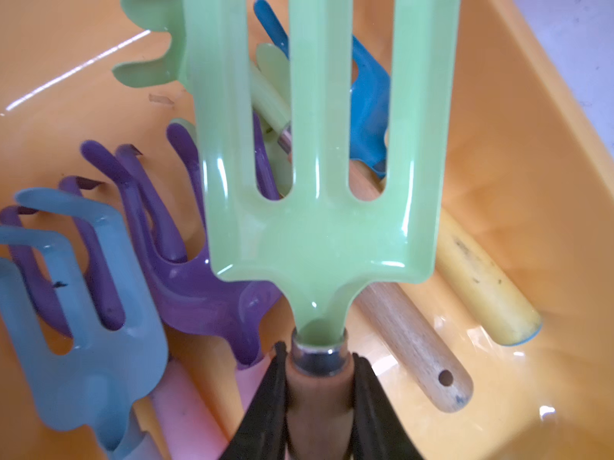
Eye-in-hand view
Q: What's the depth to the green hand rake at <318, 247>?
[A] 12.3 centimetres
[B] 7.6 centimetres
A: B
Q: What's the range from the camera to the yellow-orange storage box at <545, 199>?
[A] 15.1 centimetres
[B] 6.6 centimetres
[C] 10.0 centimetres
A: C
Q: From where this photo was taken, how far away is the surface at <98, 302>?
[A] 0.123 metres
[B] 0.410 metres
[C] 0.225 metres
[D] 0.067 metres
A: A
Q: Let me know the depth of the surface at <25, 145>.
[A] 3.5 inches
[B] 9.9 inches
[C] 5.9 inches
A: C
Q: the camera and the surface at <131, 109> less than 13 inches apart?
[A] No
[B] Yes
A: B
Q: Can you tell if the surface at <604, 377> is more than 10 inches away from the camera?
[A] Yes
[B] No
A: B
